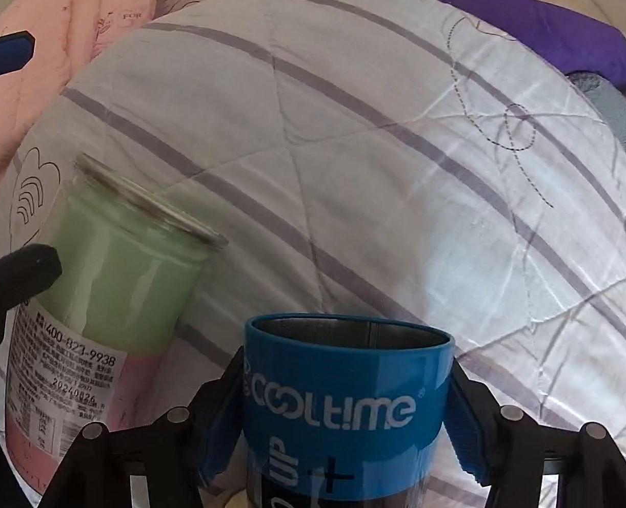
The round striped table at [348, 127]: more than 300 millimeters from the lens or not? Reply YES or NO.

NO

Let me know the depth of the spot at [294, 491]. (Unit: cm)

Roughly 6.4 centimeters from the viewpoint.

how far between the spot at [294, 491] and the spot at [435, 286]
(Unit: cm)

Roughly 9.8 centimeters.

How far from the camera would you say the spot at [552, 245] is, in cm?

The camera is 12.6 centimeters from the spot at [552, 245].

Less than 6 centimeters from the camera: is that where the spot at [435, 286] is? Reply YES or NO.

NO

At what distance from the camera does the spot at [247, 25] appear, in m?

Looks like 0.145 meters.

